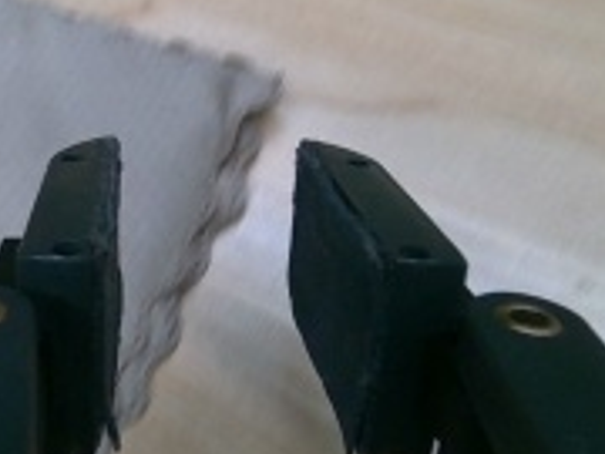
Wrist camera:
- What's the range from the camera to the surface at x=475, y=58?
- I'd say 15.7 cm.
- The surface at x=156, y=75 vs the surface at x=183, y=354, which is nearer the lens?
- The surface at x=183, y=354 is nearer.
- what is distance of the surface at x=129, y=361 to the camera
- Roughly 13.0 cm.
